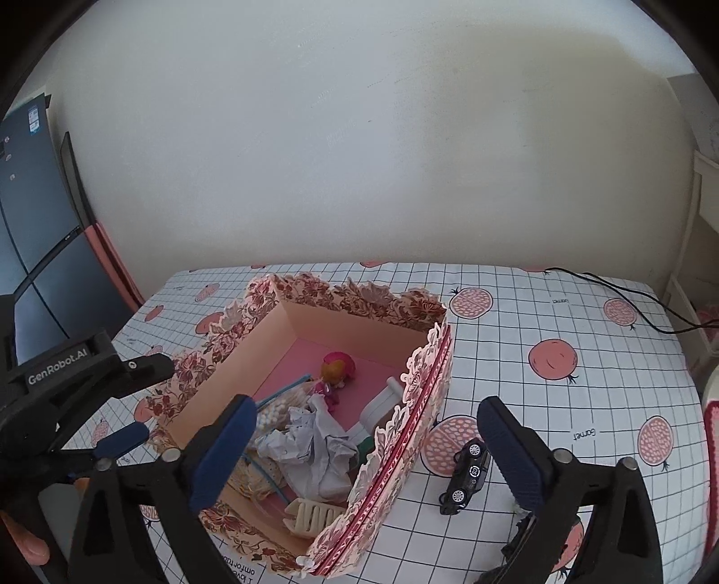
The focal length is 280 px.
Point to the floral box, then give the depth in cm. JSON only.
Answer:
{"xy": [432, 395], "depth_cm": 21.5}

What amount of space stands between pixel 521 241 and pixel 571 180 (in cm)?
15.3

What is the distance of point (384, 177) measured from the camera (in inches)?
17.58

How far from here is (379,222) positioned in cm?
51.1

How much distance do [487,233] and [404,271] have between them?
0.555 feet

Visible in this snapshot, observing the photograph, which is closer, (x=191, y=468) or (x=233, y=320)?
(x=191, y=468)

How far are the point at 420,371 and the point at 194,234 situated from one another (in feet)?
2.750

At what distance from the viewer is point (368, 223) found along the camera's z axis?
0.520 meters

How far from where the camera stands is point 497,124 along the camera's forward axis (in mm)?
312

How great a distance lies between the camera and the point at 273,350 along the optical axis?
361mm

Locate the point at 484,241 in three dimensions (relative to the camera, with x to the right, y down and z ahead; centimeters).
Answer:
(21.9, -13.9, 45.9)

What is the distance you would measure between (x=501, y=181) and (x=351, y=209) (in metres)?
0.287

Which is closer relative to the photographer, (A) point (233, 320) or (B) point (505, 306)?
(A) point (233, 320)

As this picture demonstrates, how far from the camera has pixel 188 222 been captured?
695 millimetres

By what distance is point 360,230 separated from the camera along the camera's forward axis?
539 millimetres

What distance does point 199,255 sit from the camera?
0.788 meters

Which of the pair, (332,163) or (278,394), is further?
(332,163)

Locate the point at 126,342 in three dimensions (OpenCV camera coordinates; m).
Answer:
(-0.627, 0.066, 0.531)
